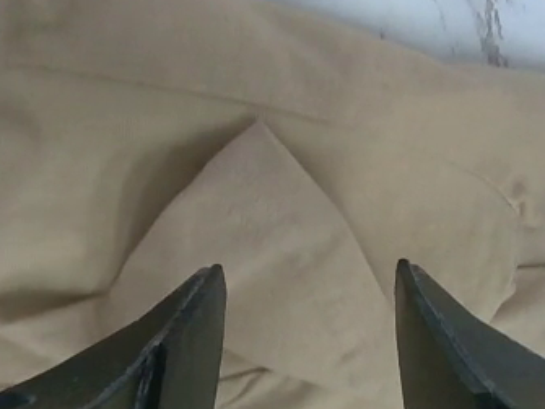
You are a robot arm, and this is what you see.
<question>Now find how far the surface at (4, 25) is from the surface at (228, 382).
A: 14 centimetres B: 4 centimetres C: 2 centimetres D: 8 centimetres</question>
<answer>A</answer>
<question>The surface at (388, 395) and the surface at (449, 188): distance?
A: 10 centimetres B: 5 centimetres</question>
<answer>A</answer>
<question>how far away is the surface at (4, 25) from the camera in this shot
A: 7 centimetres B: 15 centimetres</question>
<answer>B</answer>
